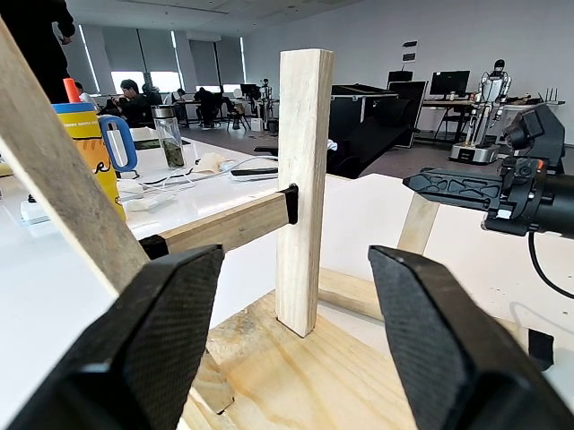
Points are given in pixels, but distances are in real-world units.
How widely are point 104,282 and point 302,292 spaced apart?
0.463 ft

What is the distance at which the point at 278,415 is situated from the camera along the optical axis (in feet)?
0.578

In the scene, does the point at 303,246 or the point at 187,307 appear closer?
the point at 187,307

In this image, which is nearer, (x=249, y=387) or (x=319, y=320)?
(x=249, y=387)

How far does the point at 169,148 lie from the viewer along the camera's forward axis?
0.844m

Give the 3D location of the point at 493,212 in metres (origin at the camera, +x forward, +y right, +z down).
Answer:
(0.220, 0.162, -0.017)

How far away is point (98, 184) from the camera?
4.24 inches

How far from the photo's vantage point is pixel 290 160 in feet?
0.676

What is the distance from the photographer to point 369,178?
0.699 metres

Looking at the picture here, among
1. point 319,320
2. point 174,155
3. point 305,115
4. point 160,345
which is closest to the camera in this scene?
point 160,345

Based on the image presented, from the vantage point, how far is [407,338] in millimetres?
71

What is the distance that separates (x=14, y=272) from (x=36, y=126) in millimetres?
425

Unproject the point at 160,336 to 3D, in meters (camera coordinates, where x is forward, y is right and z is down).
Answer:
(0.061, -0.030, 0.023)

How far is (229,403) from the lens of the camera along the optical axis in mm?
181

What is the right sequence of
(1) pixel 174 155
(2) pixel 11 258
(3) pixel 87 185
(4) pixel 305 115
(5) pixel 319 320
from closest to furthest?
(3) pixel 87 185 → (4) pixel 305 115 → (5) pixel 319 320 → (2) pixel 11 258 → (1) pixel 174 155

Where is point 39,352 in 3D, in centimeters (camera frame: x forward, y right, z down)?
(25.3, -23.7, 11.1)

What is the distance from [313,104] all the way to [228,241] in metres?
0.109

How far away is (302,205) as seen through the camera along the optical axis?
0.207 metres

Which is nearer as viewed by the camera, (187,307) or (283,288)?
(187,307)

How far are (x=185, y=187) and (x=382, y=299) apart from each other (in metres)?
0.703

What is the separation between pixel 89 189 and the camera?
10.5cm

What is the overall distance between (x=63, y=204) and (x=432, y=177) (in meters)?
0.253

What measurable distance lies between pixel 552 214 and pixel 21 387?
17.48 inches
